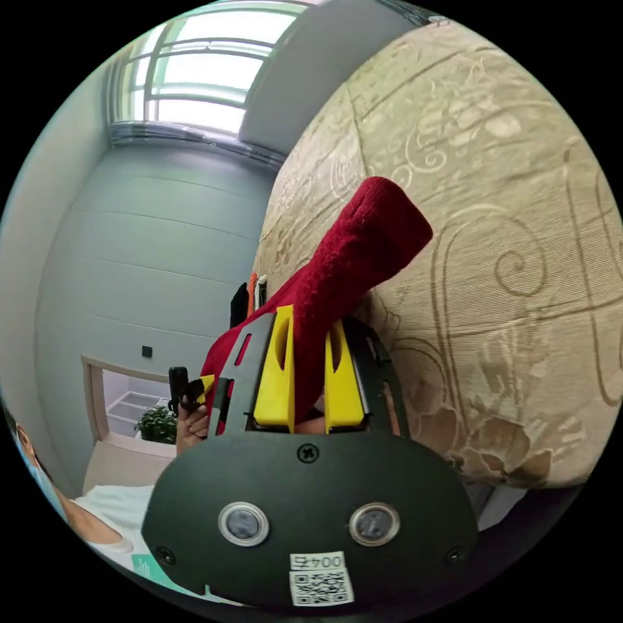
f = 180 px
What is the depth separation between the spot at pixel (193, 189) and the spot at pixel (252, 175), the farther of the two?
13.9 inches
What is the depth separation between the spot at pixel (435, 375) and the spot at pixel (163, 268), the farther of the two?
45.2 inches
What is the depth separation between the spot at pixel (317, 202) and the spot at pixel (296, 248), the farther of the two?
3.4 inches
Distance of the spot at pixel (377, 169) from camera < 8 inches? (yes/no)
No
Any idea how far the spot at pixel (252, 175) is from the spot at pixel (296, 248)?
81.4 inches
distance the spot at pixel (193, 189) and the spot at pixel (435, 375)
96.2 inches
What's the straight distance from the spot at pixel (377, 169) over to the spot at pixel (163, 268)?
73.0 inches
